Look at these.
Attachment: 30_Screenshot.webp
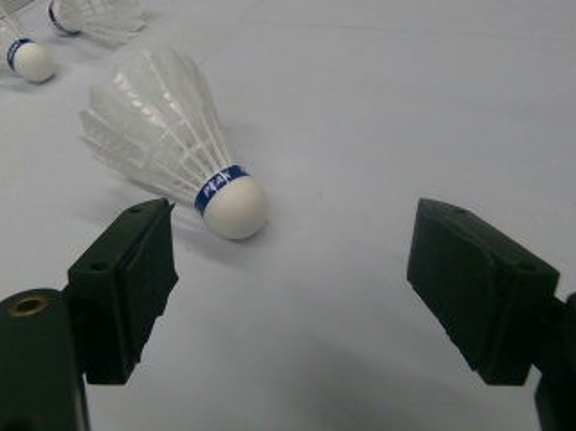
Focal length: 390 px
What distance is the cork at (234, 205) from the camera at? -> roughly 14.6 cm
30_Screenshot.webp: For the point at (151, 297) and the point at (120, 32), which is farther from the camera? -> the point at (120, 32)
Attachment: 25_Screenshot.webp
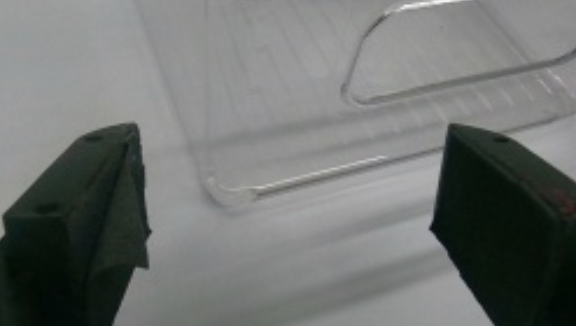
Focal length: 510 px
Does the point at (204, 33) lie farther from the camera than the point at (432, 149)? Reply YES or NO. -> NO
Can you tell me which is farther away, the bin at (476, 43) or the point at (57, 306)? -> the bin at (476, 43)
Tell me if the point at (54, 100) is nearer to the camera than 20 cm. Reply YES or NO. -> YES
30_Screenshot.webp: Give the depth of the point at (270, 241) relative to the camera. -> roughly 16.1 cm
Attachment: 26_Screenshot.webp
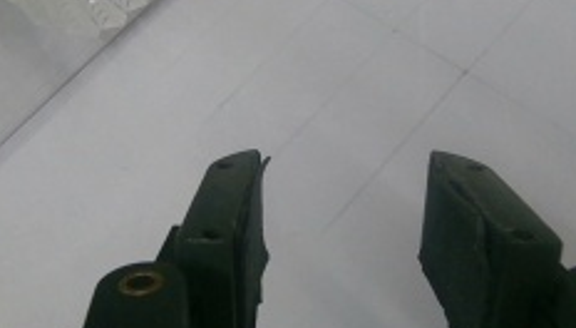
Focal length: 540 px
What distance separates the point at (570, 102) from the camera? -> roughly 16.7 cm
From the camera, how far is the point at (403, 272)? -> roughly 15.8 cm
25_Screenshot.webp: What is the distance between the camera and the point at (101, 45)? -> roughly 19.2 cm
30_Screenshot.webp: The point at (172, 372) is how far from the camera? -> roughly 13.0 cm
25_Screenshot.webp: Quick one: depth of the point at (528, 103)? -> roughly 19.2 cm
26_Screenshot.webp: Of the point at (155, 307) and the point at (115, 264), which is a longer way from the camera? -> the point at (115, 264)
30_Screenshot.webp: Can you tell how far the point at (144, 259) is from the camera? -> roughly 7.7 cm
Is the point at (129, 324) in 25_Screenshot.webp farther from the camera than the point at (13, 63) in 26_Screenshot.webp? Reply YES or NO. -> NO
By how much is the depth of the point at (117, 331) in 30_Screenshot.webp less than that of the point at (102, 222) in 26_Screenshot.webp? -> 12.3 cm
